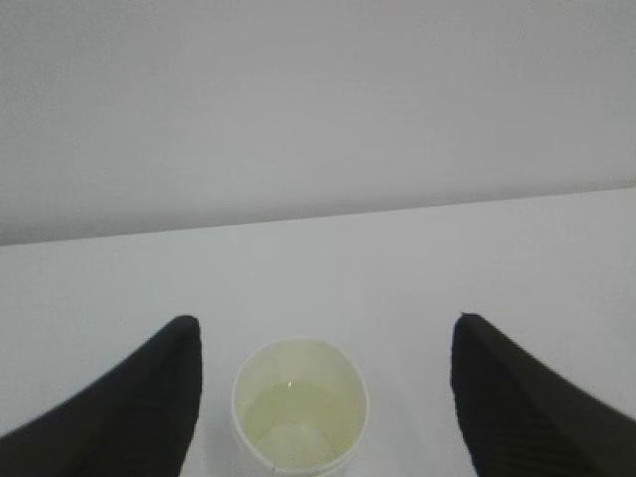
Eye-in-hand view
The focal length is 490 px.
measured depth of point (9,419)	0.305 m
farthest of point (620,211) and point (240,150)	Point (620,211)
point (541,202) to point (78,244) depth separation	0.129 m
point (530,292) camera depth	0.443 m
estimated depth of point (33,447)	0.067 m
